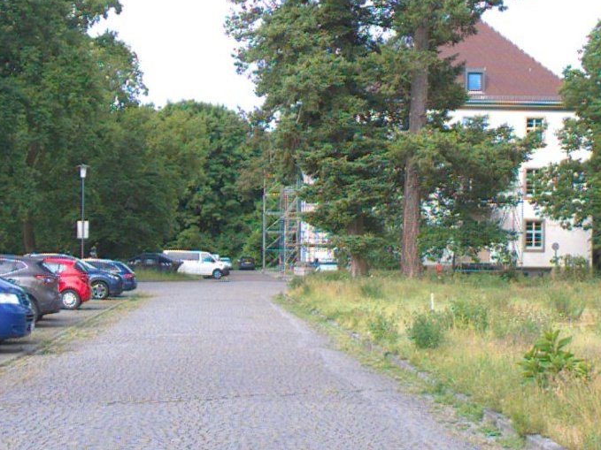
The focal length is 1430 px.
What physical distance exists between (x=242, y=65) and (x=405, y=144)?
13.4 meters

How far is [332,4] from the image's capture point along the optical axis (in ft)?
211

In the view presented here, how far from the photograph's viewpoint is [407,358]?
21835mm

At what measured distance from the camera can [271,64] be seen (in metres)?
72.7

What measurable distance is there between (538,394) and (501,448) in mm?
2128

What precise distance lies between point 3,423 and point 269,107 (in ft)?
176

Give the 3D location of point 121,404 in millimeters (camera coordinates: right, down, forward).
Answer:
(-1923, 1837, 15253)

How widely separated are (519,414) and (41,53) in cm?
6827

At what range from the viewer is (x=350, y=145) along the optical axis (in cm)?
6519

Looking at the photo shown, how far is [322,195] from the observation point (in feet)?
216

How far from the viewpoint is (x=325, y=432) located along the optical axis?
12.8 metres

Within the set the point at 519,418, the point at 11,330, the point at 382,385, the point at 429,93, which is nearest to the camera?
the point at 519,418

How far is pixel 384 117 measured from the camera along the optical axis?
228ft

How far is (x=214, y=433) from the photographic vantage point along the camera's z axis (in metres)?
12.4

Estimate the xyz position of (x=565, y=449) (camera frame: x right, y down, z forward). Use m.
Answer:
(2.19, 1.78, 11.86)

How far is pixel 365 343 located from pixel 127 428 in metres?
13.2

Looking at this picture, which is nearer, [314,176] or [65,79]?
[314,176]

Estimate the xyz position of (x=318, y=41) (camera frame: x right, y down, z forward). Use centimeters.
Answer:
(78, -789, 6481)

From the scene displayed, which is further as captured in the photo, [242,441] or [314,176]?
[314,176]

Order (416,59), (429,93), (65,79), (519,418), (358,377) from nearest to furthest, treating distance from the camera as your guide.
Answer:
(519,418) < (358,377) < (416,59) < (429,93) < (65,79)

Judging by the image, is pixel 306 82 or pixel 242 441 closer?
pixel 242 441

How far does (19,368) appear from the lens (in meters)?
21.4

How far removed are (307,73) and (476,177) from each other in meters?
8.82
